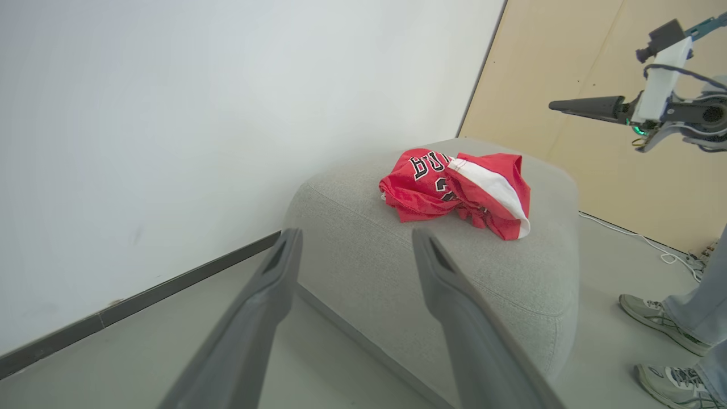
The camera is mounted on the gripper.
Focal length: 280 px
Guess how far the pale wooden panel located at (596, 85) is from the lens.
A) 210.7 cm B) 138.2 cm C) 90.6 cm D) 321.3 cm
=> B) 138.2 cm
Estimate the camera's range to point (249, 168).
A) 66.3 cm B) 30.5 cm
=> A) 66.3 cm
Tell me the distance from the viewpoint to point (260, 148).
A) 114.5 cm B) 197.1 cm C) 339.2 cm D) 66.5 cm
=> D) 66.5 cm
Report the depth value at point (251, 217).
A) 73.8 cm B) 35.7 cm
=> A) 73.8 cm
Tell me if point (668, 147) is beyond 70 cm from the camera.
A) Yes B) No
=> A) Yes
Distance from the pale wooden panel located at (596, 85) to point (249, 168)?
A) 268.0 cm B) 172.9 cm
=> B) 172.9 cm
